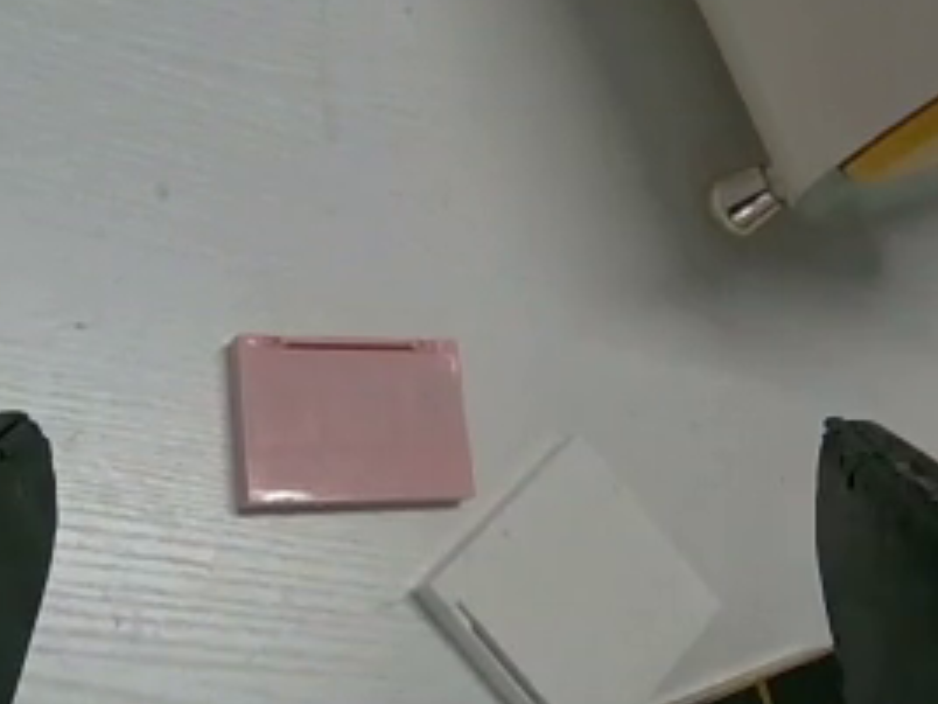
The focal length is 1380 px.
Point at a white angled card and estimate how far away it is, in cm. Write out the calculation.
Pixel: (568, 597)
Edges: (492, 512), (651, 695)
Apparent size = √((651 − 492)² + (695 − 512)²) = 242 px
True size ≈ 7.6 cm
Depth = focal length × true size ÷ apparent size = 1380 × 7.6 ÷ 242 = 43.3 cm
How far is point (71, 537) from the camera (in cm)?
37.9
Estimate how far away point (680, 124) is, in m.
0.532
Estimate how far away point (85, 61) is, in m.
0.429
